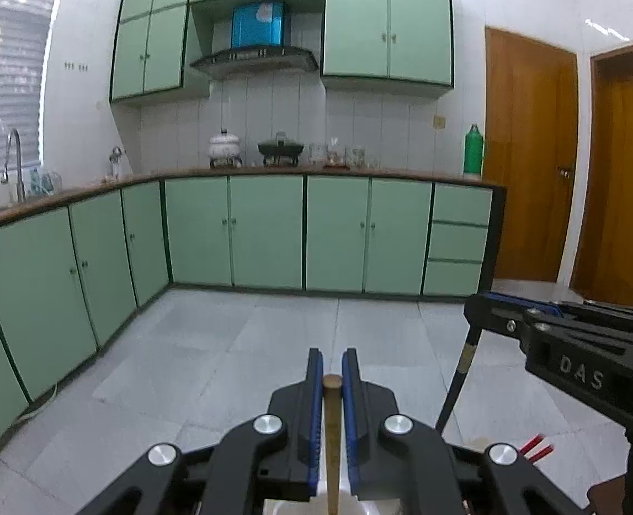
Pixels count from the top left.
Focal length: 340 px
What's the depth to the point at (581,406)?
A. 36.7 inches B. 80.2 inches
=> A.
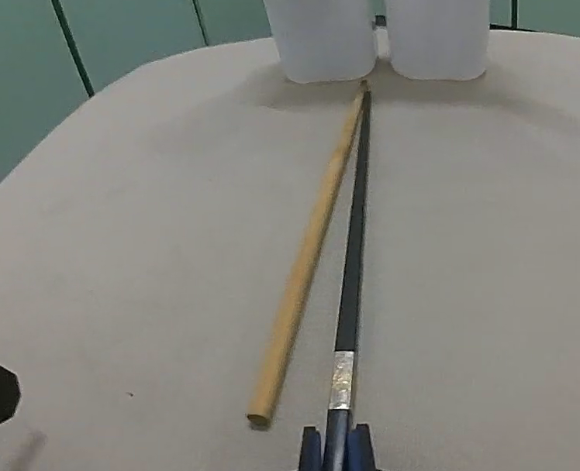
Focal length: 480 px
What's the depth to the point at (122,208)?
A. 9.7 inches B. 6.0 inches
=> A.
